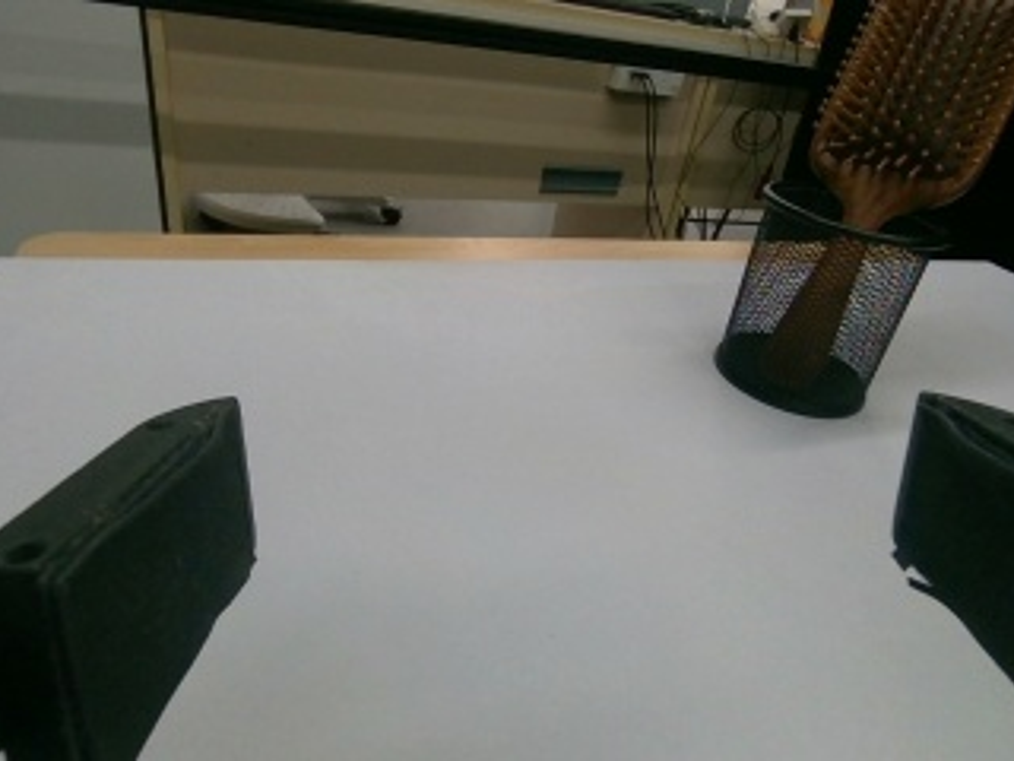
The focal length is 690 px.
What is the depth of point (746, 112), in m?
1.648
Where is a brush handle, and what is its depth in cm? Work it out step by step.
Pixel: (796, 353)
Opposite edges: (781, 385), (853, 240)
Size in the image = sqrt((853 - 781)^2 + (385 - 240)^2) = 162 px
Physical size: about 7.9 cm
Depth = focal length * physical size / size in the image = 690 * 7.9 / 162 = 33.6 cm
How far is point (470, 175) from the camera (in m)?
1.540
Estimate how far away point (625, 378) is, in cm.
35.8
